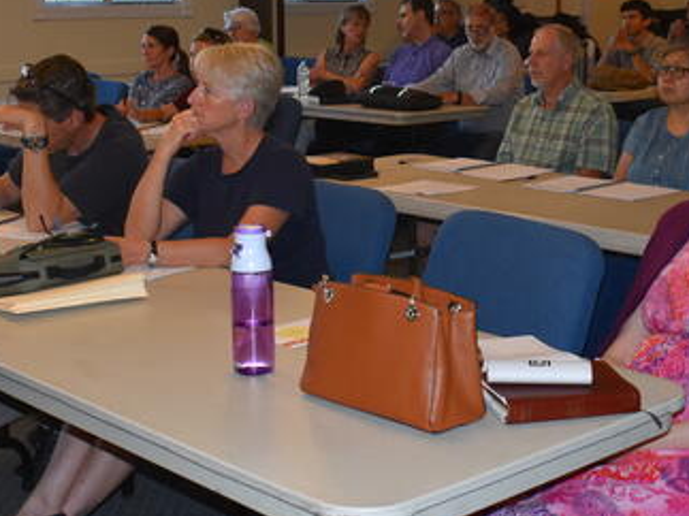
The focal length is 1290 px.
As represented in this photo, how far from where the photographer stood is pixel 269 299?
225cm

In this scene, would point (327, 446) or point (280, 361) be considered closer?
point (327, 446)

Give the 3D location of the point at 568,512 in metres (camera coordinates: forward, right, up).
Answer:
(2.15, 0.37, -0.42)

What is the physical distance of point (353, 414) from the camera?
2.02 m

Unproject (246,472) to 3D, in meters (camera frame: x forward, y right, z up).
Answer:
(1.81, -0.13, -0.29)

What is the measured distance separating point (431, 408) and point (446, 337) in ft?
0.35

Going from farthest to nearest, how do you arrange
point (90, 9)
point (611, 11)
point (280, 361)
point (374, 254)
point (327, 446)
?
1. point (611, 11)
2. point (90, 9)
3. point (374, 254)
4. point (280, 361)
5. point (327, 446)

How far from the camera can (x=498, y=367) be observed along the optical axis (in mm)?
2026

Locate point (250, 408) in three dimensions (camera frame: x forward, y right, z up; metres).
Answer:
(2.07, -0.15, -0.24)

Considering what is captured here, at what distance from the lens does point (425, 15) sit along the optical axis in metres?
8.71

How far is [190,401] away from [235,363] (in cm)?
16

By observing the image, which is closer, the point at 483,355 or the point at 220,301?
the point at 483,355

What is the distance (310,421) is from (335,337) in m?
0.14

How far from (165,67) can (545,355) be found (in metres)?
5.56

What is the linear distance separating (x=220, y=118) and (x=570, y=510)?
1.48 metres

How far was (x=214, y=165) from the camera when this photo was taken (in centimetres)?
339

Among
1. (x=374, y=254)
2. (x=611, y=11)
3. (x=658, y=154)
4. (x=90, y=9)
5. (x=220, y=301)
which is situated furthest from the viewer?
(x=611, y=11)

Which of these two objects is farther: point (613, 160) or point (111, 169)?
point (613, 160)

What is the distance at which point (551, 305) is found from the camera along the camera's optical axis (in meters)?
2.67

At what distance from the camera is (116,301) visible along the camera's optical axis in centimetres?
277

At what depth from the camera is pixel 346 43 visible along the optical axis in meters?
8.84

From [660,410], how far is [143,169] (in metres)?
1.96

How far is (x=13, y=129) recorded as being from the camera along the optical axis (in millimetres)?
3589
